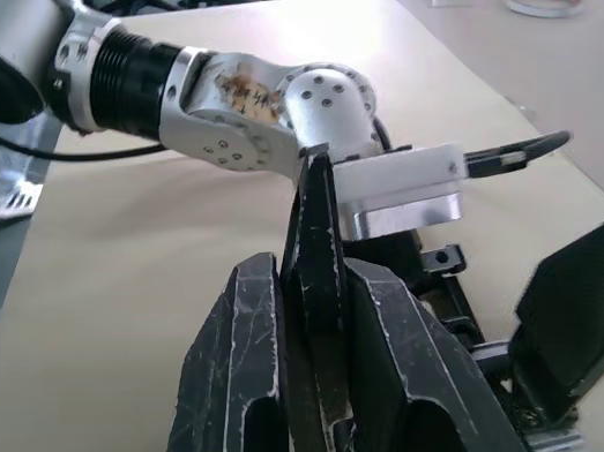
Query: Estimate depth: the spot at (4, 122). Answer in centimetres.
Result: 25.8 cm, roughly.
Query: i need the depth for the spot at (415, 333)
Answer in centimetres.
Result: Roughly 6.8 cm.
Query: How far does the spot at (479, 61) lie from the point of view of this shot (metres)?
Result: I'd say 0.475 m.
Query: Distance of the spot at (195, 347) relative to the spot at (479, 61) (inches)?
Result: Just about 19.4 in.
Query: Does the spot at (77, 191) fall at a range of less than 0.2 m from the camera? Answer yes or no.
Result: no
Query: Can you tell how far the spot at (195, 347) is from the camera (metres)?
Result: Roughly 0.066 m from the viewpoint.
